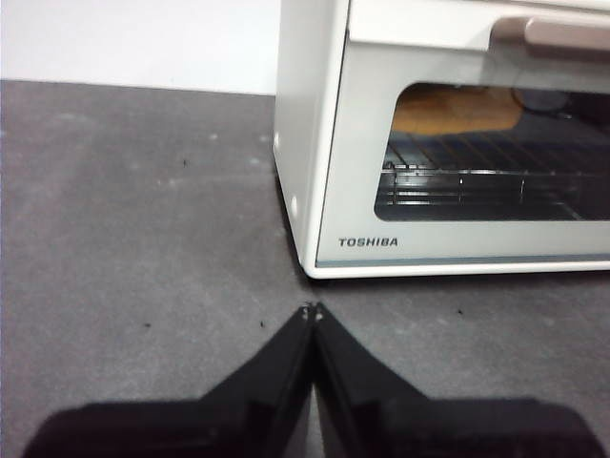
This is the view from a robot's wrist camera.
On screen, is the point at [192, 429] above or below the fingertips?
below
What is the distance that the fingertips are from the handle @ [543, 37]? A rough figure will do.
about 7 in
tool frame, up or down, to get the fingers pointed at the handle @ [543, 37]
up
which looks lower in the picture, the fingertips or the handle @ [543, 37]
the fingertips
